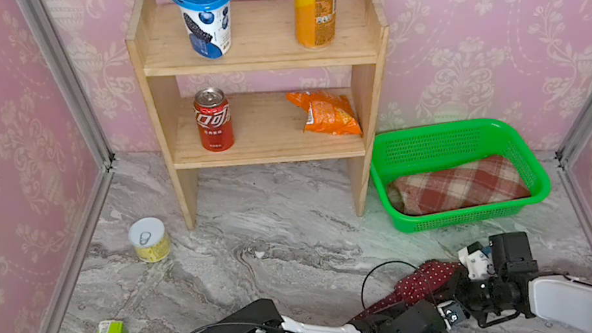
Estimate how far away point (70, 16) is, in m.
0.97
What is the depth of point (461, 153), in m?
1.21
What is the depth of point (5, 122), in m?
0.88
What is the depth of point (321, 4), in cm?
71.9
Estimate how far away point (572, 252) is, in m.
1.04
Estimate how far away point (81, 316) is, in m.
0.96
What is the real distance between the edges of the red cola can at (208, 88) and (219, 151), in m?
0.12
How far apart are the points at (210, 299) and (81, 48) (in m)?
0.60
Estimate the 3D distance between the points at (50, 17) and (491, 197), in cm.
98.7
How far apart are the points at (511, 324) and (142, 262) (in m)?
0.77
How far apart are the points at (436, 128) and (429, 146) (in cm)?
4.7
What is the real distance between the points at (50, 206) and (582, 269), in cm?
113.7
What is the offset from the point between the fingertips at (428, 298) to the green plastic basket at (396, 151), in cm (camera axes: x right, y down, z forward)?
-2.4, -31.2, 22.5
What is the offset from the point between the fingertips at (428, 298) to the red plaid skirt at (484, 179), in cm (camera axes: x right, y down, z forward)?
15.5, -24.1, 12.6
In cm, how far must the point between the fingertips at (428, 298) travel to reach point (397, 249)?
14.2
